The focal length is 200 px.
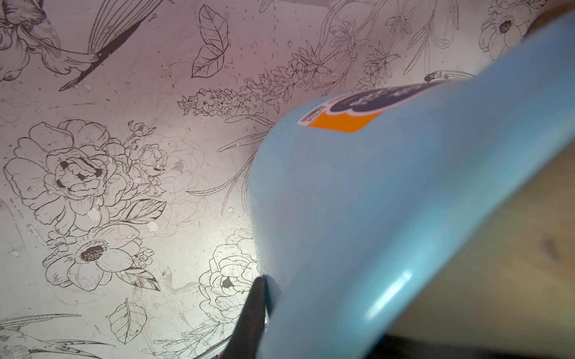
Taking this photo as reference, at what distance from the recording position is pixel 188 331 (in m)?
0.26

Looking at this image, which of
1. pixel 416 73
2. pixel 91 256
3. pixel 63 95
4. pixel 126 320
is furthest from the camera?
pixel 416 73

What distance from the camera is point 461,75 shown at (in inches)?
11.34

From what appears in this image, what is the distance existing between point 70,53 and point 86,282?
0.22m

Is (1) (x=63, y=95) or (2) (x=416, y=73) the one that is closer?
(1) (x=63, y=95)

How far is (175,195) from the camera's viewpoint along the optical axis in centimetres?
22.8

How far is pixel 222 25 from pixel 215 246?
232mm

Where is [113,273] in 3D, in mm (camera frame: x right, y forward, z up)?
(-187, 229, -104)

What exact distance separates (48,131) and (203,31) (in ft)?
0.57

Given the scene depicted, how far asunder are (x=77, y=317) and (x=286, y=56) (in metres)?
0.36

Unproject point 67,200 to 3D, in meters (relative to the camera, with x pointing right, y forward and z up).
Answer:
(-0.215, 0.205, -0.023)

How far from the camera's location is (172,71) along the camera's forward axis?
20.5 centimetres

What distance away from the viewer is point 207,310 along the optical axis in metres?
0.27

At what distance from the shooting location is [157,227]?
230 mm

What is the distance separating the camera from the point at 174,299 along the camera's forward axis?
0.823ft

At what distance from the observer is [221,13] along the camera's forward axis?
0.20m

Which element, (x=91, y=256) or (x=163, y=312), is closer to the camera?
(x=91, y=256)

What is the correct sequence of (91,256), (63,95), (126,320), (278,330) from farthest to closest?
(126,320) > (91,256) > (63,95) > (278,330)

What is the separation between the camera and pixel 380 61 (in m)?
0.26

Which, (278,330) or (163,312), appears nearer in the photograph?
(278,330)

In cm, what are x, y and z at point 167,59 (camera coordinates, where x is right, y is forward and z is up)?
(-11.2, 20.2, 10.9)

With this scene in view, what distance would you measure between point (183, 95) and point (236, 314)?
0.878 ft

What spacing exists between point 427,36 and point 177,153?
34.5cm
